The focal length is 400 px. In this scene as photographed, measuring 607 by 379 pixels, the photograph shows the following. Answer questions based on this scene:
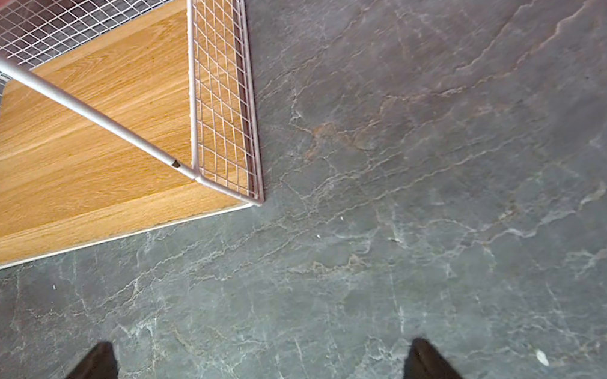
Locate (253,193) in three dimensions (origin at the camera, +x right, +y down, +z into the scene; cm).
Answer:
(-3.5, 0.1, 27.6)

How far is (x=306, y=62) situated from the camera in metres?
0.29

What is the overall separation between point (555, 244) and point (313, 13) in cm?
20.5

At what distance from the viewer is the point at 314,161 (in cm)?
27.6

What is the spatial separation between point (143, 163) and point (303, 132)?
0.13 meters

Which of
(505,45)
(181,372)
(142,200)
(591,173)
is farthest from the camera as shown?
(142,200)

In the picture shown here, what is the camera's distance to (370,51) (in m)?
0.28

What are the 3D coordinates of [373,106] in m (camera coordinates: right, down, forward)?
(0.045, -0.052, 0.269)

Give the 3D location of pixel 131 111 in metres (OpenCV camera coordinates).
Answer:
(-0.148, -0.063, 0.328)

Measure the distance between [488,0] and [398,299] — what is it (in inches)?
7.06

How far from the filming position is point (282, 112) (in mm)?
292

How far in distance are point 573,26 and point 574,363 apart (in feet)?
0.54

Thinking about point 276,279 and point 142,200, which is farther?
point 142,200

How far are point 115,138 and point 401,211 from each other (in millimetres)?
235

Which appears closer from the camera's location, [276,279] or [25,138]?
[276,279]

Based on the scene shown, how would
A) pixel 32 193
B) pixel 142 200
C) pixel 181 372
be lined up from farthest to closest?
pixel 32 193 → pixel 142 200 → pixel 181 372

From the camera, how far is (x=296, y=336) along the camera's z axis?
25.8 cm

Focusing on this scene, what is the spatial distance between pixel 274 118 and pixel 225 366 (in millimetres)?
158

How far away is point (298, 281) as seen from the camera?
26.4 centimetres

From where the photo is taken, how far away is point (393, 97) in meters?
0.27

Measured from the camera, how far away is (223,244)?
28.7 centimetres

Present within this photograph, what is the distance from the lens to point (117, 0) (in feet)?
1.23

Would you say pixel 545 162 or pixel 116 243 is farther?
pixel 116 243
